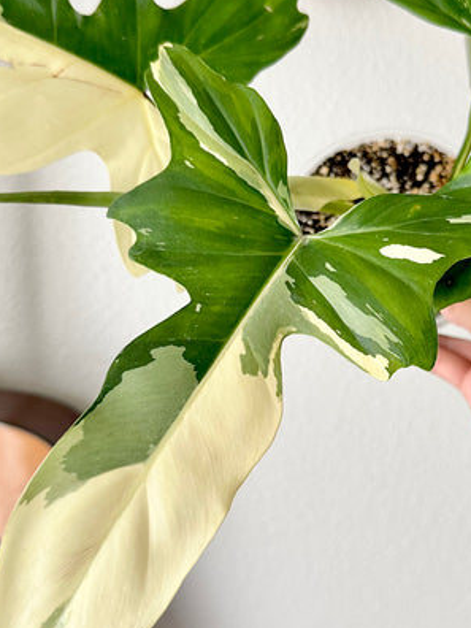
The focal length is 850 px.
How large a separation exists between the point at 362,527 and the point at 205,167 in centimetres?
80

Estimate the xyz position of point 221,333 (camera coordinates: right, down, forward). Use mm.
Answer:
(-6, 8, 366)

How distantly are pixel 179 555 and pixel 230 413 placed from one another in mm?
59

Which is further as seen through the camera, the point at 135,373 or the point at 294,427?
the point at 294,427

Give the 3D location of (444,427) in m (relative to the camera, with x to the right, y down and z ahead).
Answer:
(0.26, 0.14, 1.04)

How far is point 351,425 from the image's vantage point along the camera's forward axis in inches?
41.4

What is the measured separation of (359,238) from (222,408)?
0.31 ft

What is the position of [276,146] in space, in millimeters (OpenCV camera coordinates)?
(19, -77, 389)

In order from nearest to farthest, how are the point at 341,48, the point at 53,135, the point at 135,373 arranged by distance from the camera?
the point at 135,373 → the point at 53,135 → the point at 341,48

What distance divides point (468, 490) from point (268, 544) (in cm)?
26

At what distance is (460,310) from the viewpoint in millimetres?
593

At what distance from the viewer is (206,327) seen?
366 mm

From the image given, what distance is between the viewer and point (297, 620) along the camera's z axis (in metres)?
1.12

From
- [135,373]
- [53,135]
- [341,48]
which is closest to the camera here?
[135,373]

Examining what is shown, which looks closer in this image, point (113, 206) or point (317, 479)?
point (113, 206)

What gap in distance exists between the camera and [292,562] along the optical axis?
1097mm

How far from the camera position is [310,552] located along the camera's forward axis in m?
1.09

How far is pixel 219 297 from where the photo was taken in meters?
0.38

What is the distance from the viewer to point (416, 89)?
0.97m

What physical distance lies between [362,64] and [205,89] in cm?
64

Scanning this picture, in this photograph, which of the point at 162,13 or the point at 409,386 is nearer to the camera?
the point at 162,13

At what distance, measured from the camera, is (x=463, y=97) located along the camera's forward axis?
0.98 m

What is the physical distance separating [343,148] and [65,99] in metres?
0.41
